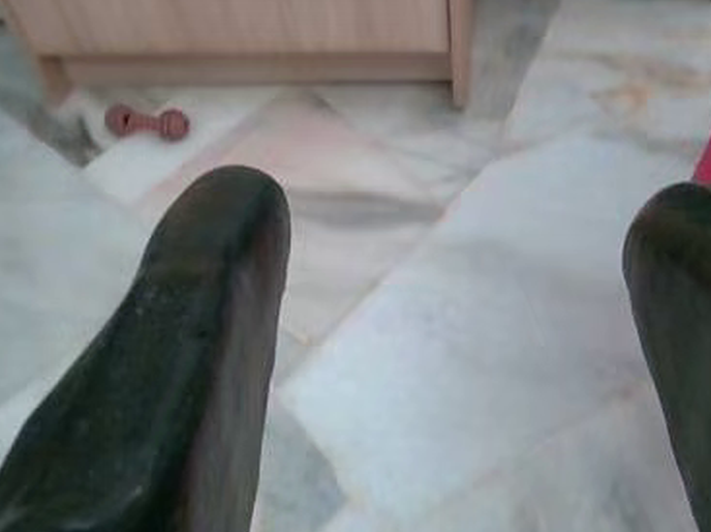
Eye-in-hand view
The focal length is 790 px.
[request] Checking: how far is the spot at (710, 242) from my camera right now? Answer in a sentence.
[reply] The estimated depth of the spot at (710, 242) from the camera is 0.083 m.
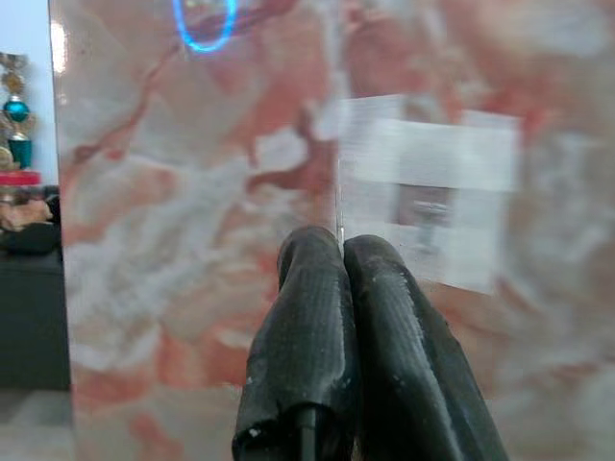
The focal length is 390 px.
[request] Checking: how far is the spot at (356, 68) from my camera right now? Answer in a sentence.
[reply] The estimated depth of the spot at (356, 68) from the camera is 0.201 m.
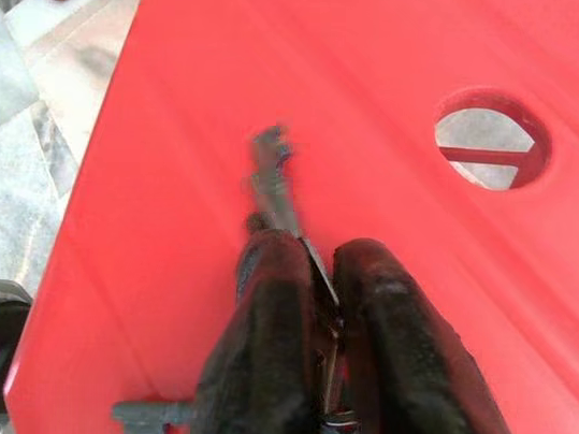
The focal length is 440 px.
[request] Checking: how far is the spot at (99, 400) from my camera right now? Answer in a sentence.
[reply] The estimated depth of the spot at (99, 400) from the camera is 0.120 m.
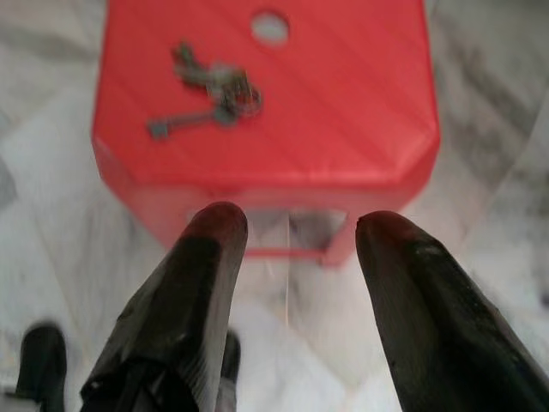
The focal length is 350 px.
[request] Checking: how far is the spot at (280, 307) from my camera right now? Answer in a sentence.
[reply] The estimated depth of the spot at (280, 307) from the camera is 0.636 m.
